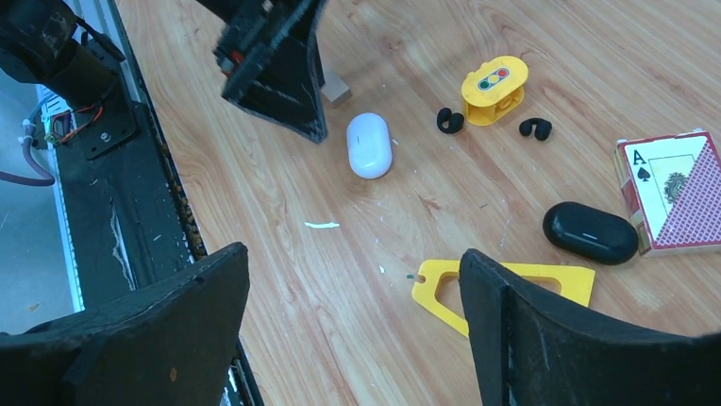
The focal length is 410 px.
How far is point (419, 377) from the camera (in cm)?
30.8
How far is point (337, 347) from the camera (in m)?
0.330
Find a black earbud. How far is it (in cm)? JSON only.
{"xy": [542, 125], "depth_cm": 35.3}
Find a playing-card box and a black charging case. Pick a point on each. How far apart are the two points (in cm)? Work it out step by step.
Playing-card box: at (683, 207), depth ≈ 29.5 cm
Black charging case: at (589, 231), depth ≈ 29.9 cm
Offset across the image ≈ 7.0 cm
Depth offset = 29.9 - 29.5 = 0.4 cm
Total distance = sqrt(offset across the image^2 + depth offset^2) = sqrt(7.0^2 + 0.4^2) = 7.0 cm
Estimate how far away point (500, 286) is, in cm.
10.1
